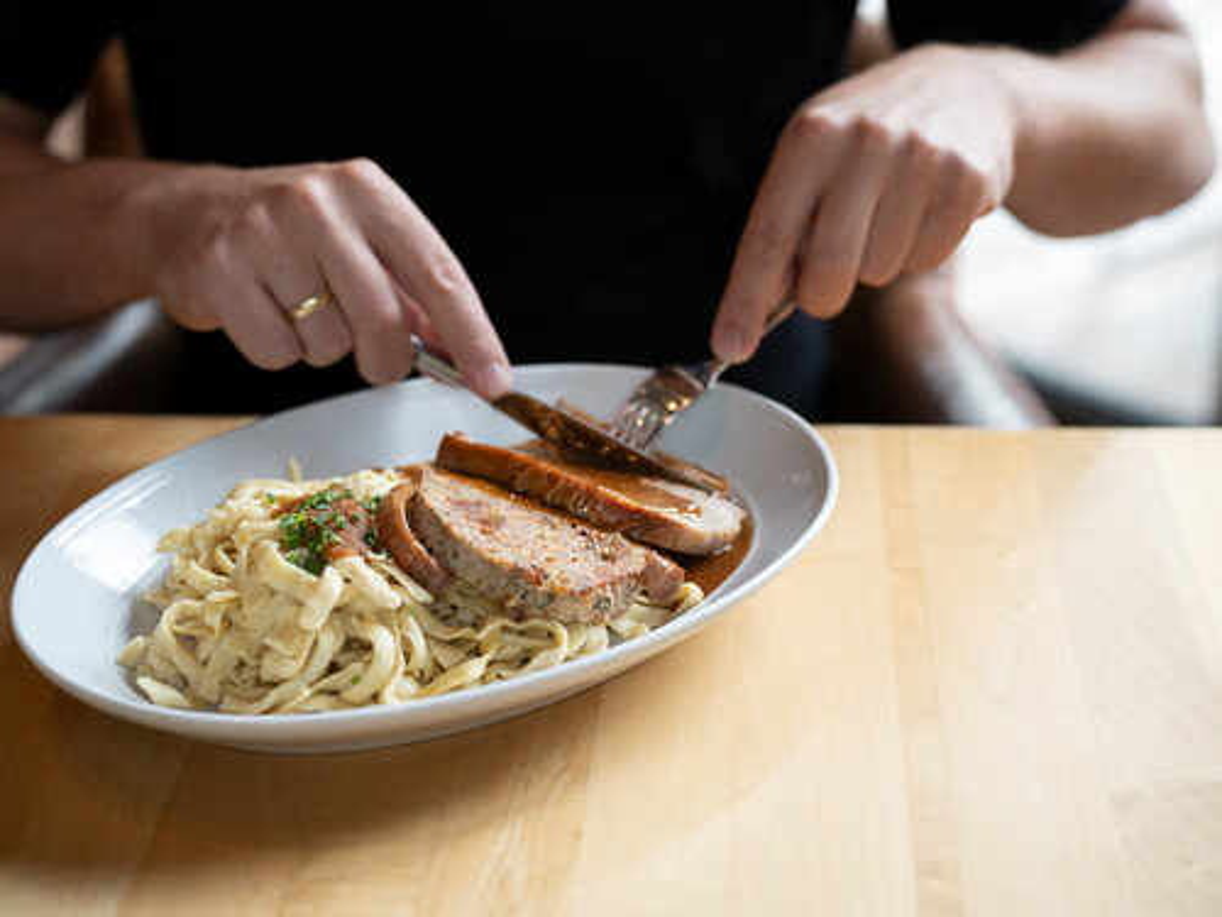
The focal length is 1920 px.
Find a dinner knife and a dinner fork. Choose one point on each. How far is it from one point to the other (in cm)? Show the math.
Dinner knife: pixel (568, 429), depth ≈ 78.2 cm
Dinner fork: pixel (675, 392), depth ≈ 80.8 cm
Offset in the image plane ≈ 4.7 cm
Depth offset = 80.8 − 78.2 = 2.6 cm
Total distance = √(offset in the image plane² + depth offset²) = √(4.7² + 2.6²) = 5.4 cm
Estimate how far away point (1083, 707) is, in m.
0.666
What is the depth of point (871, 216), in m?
0.790
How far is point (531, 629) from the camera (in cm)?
70.3
